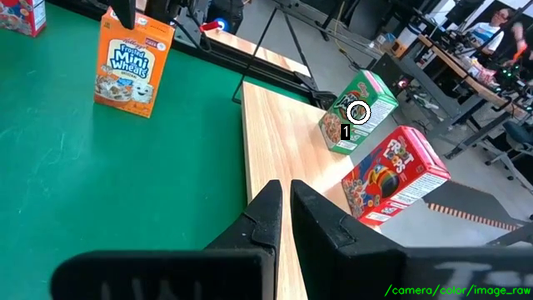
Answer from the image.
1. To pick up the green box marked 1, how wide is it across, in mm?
82 mm
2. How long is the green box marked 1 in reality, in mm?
125 mm
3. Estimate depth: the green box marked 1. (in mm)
409 mm
